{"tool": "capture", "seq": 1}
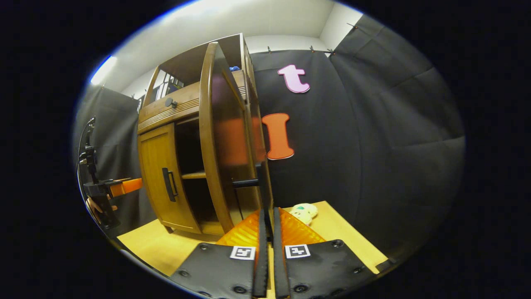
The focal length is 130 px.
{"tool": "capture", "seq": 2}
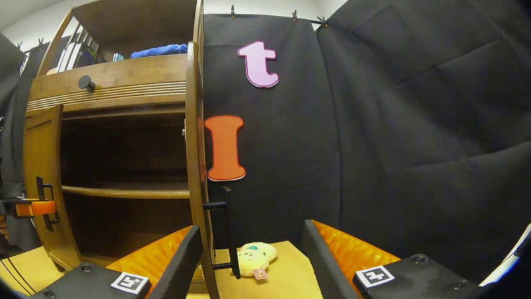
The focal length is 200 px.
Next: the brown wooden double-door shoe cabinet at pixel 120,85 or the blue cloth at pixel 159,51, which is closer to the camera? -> brown wooden double-door shoe cabinet
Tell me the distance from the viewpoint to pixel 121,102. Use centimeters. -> 36.9
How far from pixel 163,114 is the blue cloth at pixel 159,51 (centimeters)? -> 24.0
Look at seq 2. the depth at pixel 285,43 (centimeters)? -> 95.8
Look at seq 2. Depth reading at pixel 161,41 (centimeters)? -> 67.5
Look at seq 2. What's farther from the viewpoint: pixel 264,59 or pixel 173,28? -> pixel 264,59
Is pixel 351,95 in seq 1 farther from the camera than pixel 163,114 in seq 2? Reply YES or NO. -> YES
